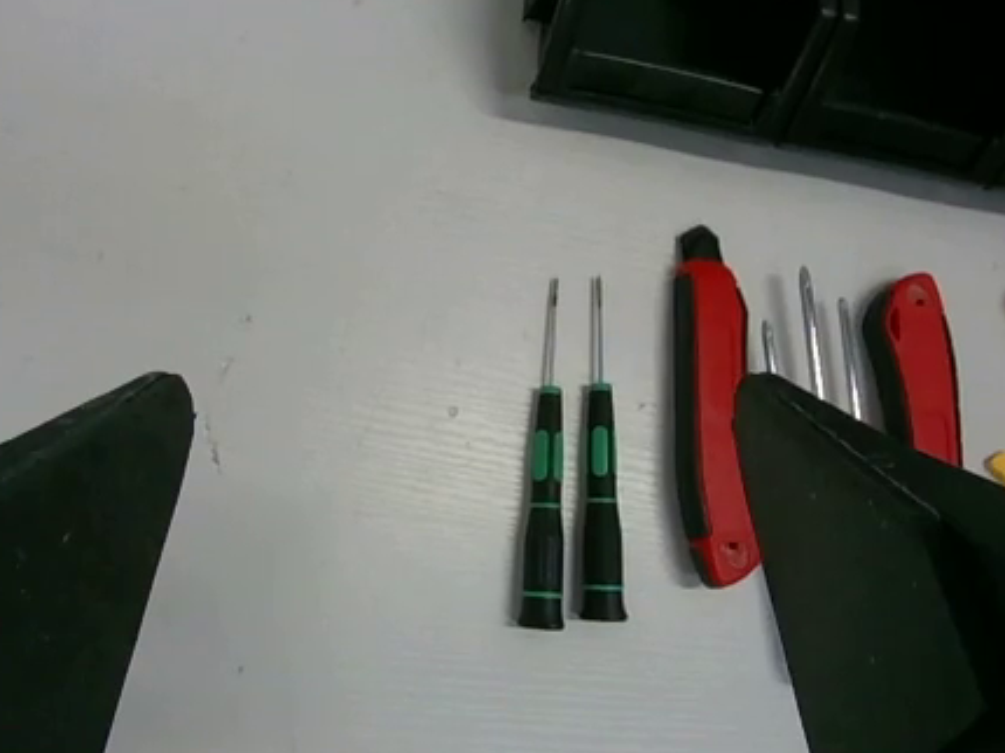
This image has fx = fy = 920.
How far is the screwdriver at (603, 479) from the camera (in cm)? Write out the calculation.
Actual size: about 14.4 cm
Endpoints: (603, 279), (603, 620)
Apparent size = 620 - 279 = 341 px
Depth = focal length * actual size / apparent size = 920 * 14.4 / 341 = 38.9 cm
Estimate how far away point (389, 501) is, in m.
0.360
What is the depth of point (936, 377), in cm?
42.2
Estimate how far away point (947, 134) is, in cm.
43.0
